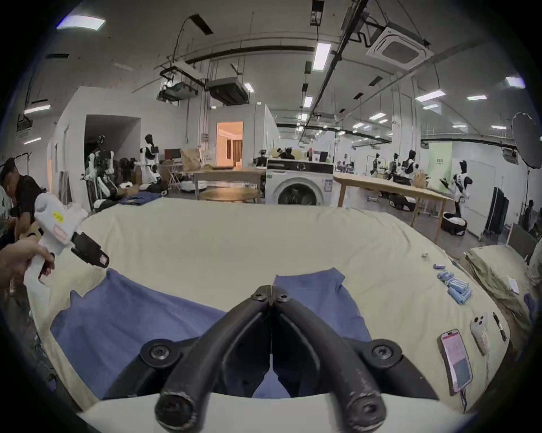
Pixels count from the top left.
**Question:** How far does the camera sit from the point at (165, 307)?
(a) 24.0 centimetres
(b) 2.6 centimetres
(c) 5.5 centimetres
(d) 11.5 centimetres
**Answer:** (a)

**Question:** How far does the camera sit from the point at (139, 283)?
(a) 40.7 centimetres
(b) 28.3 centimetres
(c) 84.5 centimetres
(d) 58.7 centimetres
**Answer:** (b)

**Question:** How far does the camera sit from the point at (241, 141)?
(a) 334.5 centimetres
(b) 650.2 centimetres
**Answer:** (b)

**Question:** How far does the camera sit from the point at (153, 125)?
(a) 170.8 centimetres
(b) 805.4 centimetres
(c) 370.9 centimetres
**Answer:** (c)

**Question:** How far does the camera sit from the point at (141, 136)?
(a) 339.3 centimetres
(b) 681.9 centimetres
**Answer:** (a)

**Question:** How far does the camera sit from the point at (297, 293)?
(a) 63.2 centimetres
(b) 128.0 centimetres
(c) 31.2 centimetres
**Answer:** (c)

